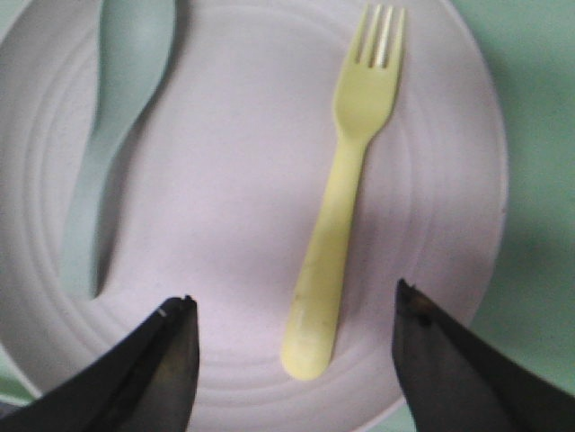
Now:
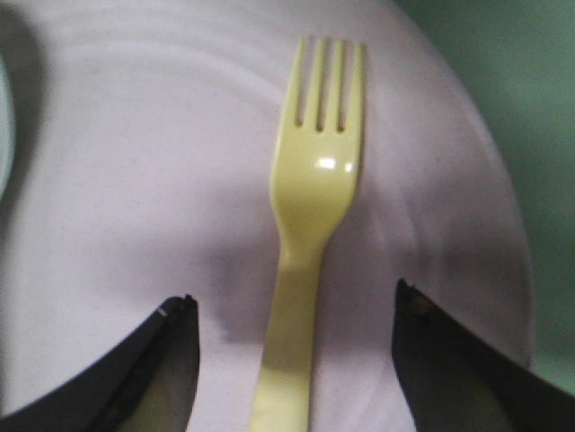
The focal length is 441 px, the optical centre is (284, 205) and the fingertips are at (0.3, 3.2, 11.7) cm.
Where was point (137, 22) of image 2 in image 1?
out of view
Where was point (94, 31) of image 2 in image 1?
out of view
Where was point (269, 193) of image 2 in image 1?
[332, 108]
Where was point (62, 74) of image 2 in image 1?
[200, 23]
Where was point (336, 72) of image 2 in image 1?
[385, 27]
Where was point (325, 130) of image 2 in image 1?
[374, 67]
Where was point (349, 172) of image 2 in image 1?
[388, 95]
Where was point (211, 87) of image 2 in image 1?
[301, 38]
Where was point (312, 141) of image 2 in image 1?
[364, 74]
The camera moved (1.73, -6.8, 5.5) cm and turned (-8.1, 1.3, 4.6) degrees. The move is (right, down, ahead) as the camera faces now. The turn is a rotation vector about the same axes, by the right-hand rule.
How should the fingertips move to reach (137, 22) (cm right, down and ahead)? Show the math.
In image 1: out of view, so can't triangulate
Depth by eye ~ 12.9 cm
Right of the camera = (x - centre x) * depth / focal length = (137 - 284) * 12.9 / 441 = -4.3 cm
Down from the camera = (y - centre y) * depth / focal length = (22 - 205) * 12.9 / 441 = -5.4 cm
Offset = (right, down, depth) - fingertips = (-4.3, -5.4, 12.9) - (0.3, 3.2, 11.7) = (-4.6, -8.6, 1.2) cm
Between the fingers? no
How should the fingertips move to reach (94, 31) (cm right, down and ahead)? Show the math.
In image 1: out of view, so can't triangulate
Depth by eye ~ 13.0 cm
Right of the camera = (x - centre x) * depth / focal length = (94 - 284) * 13.0 / 441 = -5.6 cm
Down from the camera = (y - centre y) * depth / focal length = (31 - 205) * 13.0 / 441 = -5.1 cm
Offset = (right, down, depth) - fingertips = (-5.6, -5.1, 13.0) - (0.3, 3.2, 11.7) = (-5.9, -8.3, 1.3) cm
Between the fingers? no
